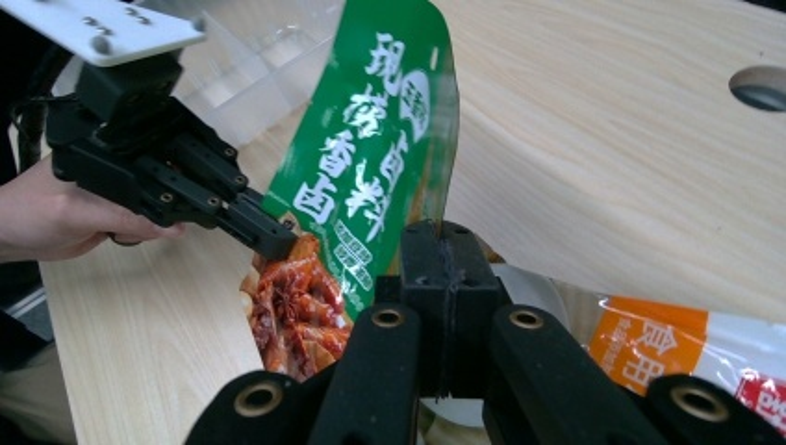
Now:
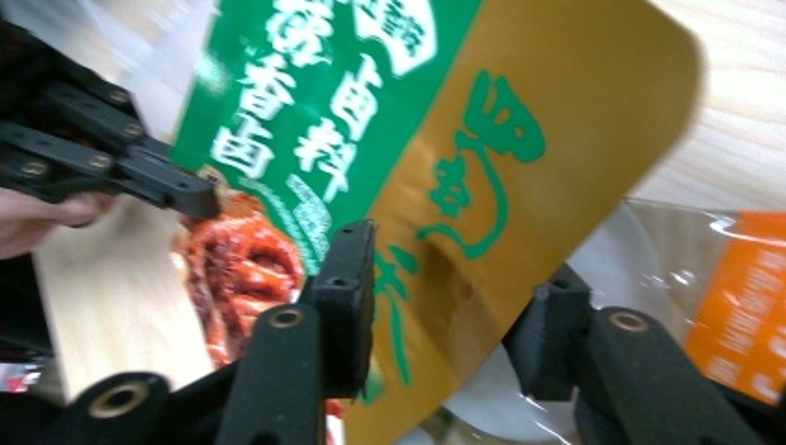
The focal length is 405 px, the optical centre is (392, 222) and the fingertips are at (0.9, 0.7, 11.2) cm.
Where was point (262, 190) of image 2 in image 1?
[322, 232]
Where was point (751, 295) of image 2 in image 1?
[614, 343]
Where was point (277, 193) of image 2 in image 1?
[328, 236]
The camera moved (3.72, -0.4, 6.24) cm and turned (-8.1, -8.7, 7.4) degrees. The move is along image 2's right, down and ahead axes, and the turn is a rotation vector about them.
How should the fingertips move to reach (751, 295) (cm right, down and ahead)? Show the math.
Same point in image 1: (614, 343)
Lens distortion: small
Without the rotation = (614, 343) rotated by (8.1, 8.7, -7.4) degrees = (705, 257)
Parallax in x = 705 − 751 = -46 px
Pixels from centre = 705 − 392 = 313 px
Depth = (focal length × move right − pixels from centre × move ahead) ÷ parallax = (405 × 3.72 − 313 × 6.24) ÷ (-46) = (1506.6 − 1953.12) ÷ (-46) = -446.52 ÷ (-46) = 9.7 cm
Right of the camera = (x − centre x) × depth ÷ focal length = (751 − 392) × 9.7 ÷ 405 = 8.6 cm
Down from the camera = (y − centre y) × depth ÷ focal length = (295 − 222) × 9.7 ÷ 405 = 1.7 cm
Offset = (right, down, depth) − fingertips = (8.6, 1.7, 9.7) − (0.9, 0.7, 11.2) = (7.7, 1.0, -1.5) cm
Between the fingers? no
